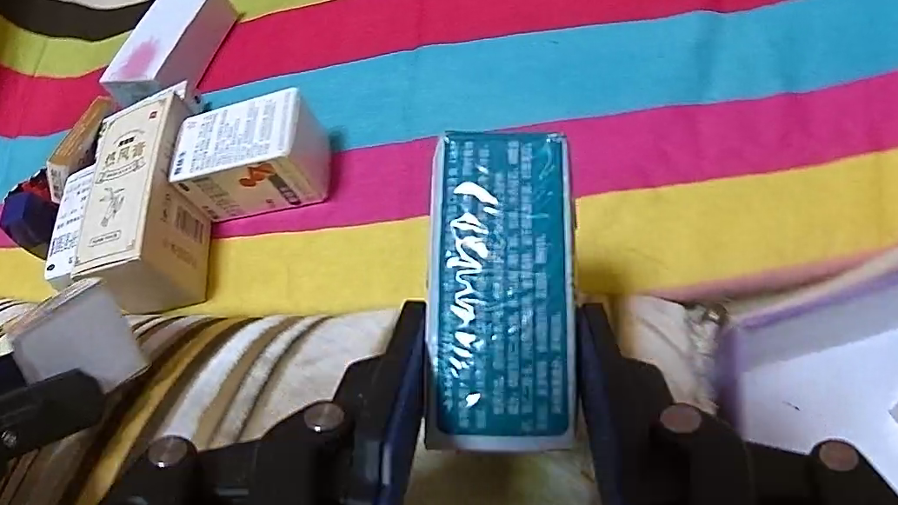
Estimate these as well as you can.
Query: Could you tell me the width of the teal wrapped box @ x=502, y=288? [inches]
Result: The real-world width of the teal wrapped box @ x=502, y=288 is close to 1.2 inches.
